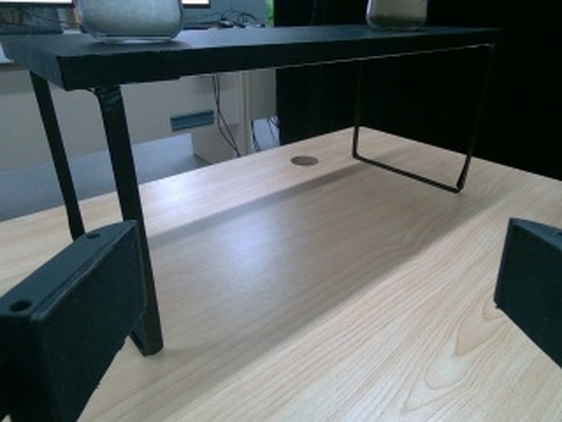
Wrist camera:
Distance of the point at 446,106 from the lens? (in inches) Roughly 50.6in.
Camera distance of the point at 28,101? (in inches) Roughly 57.5in.
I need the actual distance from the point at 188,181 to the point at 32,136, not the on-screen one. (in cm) Roughly 113.5cm.
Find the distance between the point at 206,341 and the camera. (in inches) Roughly 15.1in.
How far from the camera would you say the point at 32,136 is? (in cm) Roughly 151.1cm.
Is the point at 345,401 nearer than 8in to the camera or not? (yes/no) No.
